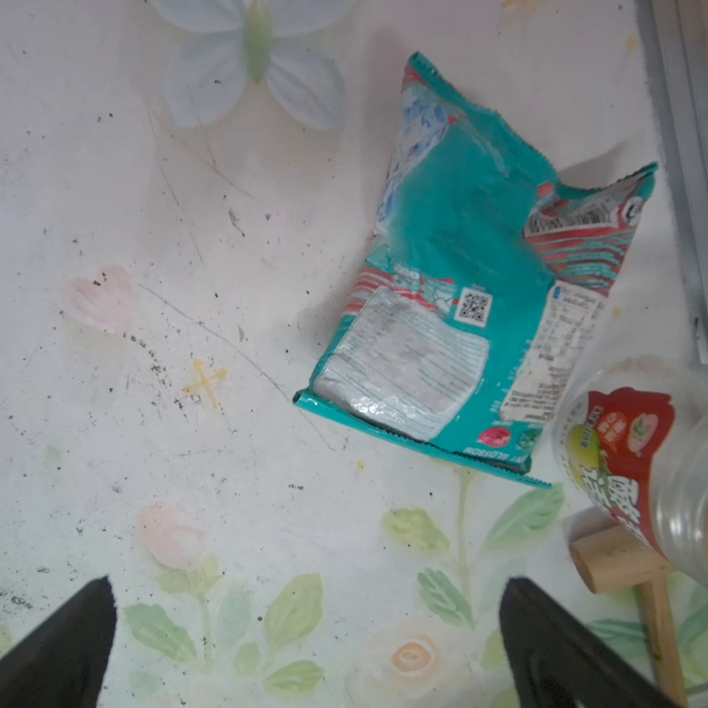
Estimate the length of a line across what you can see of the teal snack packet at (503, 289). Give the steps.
Actual size ≈ 10.2 cm
Endpoints: (373, 236), (595, 328)
Size in pixels = sqrt((595 - 373)^2 + (328 - 236)^2) = 240 px
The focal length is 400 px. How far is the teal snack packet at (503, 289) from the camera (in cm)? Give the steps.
Depth = focal length * actual size / size in pixels = 400 * 10.2 / 240 = 17.0 cm
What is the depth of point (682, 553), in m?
0.15
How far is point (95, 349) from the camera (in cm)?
21.1
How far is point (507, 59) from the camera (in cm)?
18.5
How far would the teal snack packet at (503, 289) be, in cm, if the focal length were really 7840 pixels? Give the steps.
Depth = focal length * actual size / size in pixels = 7840 * 10.2 / 240 = 333.2 cm
